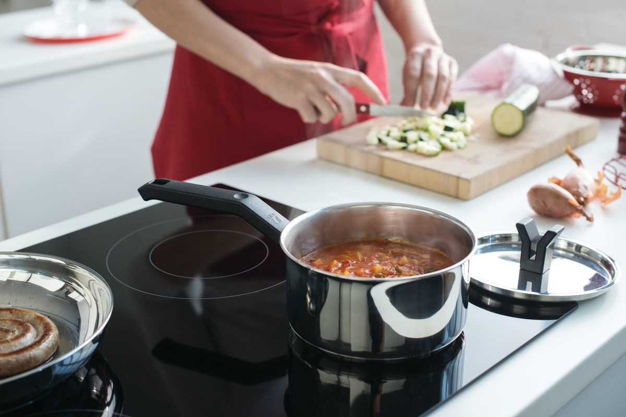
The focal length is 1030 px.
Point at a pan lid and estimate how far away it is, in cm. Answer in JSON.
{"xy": [541, 266], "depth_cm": 108.2}
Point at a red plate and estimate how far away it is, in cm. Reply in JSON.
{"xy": [75, 34], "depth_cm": 222.3}
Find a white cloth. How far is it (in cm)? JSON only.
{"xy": [514, 74], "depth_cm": 172.7}
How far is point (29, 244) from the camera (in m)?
1.22
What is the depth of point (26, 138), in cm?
209.0
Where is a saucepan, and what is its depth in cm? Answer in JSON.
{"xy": [356, 298], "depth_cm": 92.8}
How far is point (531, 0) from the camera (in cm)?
256.5
